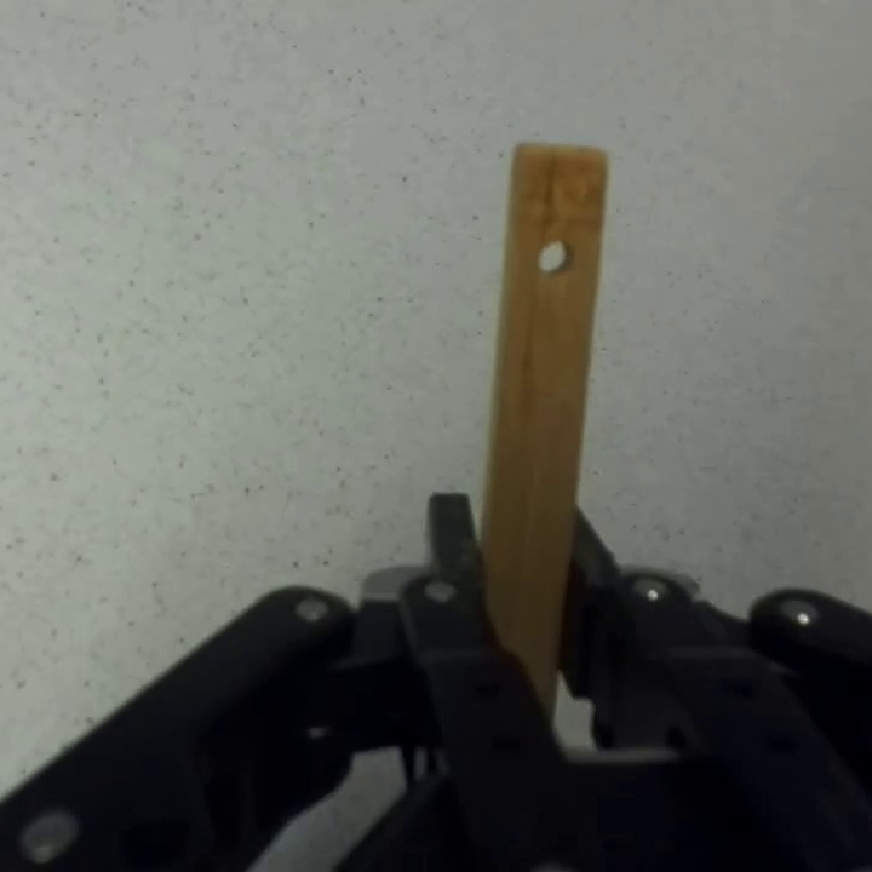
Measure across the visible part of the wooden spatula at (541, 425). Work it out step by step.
Real size: about 1.4 cm
Edge pixels: (491, 421), (583, 430)
Size in pixels = sqrt((583 - 491)^2 + (430 - 421)^2) = 92 px
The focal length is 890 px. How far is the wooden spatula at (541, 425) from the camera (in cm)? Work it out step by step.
Distance = focal length * real size / size in pixels = 890 * 1.4 / 92 = 13.5 cm
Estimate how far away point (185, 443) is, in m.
0.294
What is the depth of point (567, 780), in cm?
8.4
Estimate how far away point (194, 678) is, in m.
0.106
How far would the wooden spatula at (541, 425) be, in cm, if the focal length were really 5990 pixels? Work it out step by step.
Distance = focal length * real size / size in pixels = 5990 * 1.4 / 92 = 91.2 cm
